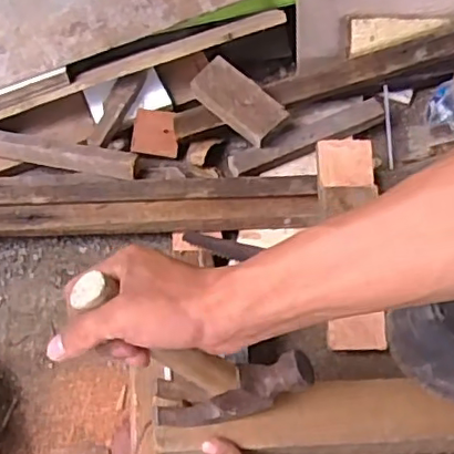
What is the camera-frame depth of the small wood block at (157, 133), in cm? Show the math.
Edge pixels: (154, 110), (154, 156)
Physical size parallel to the image plane ≈ 5.9 cm
Size in the image = 156 − 110 = 46 px
Focal length ≈ 640 px
Distance = focal length × physical size ÷ size in the image = 640 × 5.9 ÷ 46 = 82.1 cm
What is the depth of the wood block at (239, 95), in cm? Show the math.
Edge pixels: (201, 69), (274, 130)
Physical size parallel to the image plane ≈ 11.6 cm
Size in the image = √((274 − 201)² + (130 − 69)²) = 95 px
Distance = focal length × physical size ÷ size in the image = 640 × 11.6 ÷ 95 = 78.1 cm
